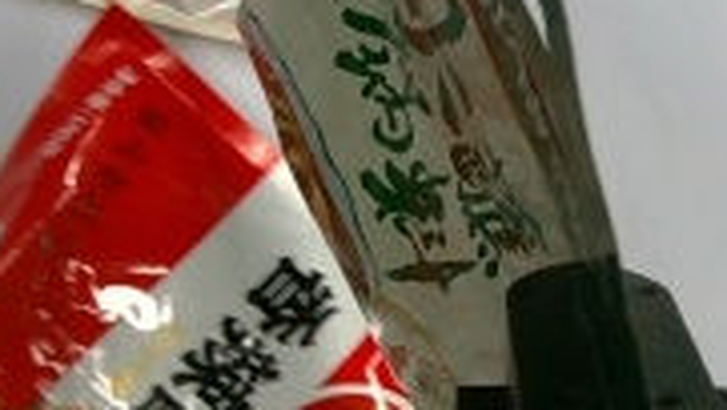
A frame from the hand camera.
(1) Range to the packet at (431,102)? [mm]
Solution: approx. 108 mm
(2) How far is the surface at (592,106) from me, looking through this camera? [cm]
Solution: approx. 33 cm
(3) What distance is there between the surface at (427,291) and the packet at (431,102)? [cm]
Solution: approx. 5 cm
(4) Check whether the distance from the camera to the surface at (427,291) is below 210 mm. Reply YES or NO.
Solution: YES
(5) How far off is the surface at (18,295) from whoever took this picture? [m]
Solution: approx. 0.25 m
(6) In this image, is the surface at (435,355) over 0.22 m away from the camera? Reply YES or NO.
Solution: NO
